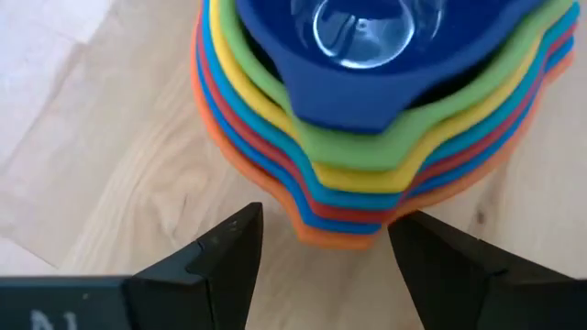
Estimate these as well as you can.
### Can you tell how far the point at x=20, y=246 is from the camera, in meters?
approx. 0.124 m

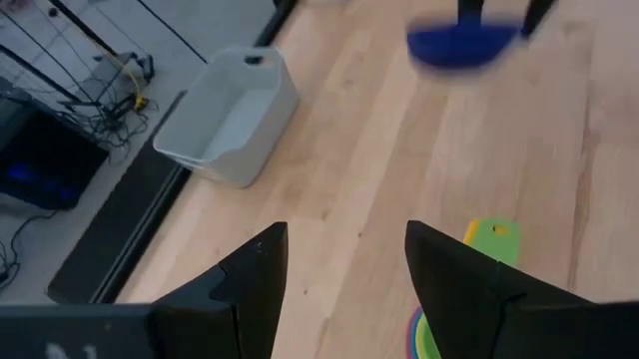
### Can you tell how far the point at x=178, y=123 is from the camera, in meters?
approx. 0.465 m

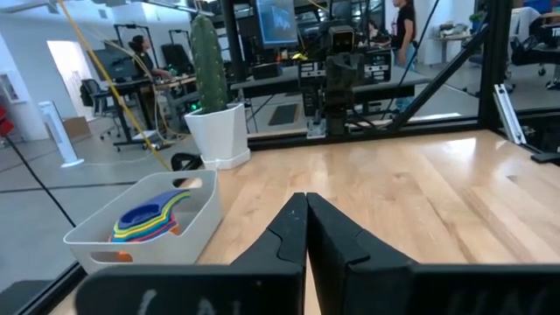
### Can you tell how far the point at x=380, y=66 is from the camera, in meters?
approx. 0.558 m

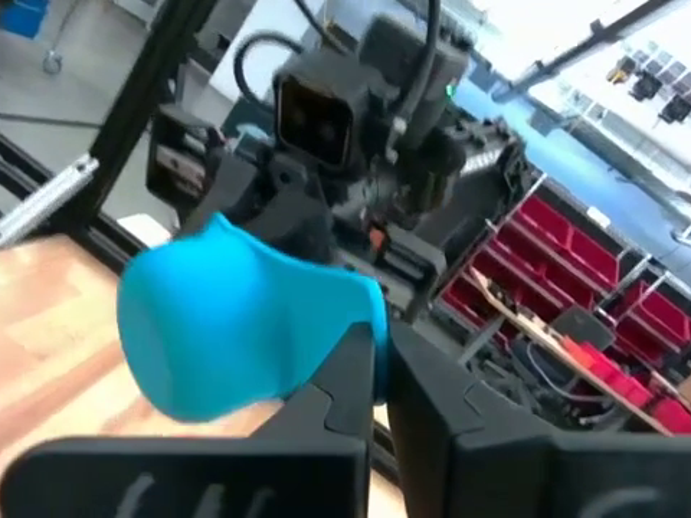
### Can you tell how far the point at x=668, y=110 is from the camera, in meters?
approx. 3.728 m

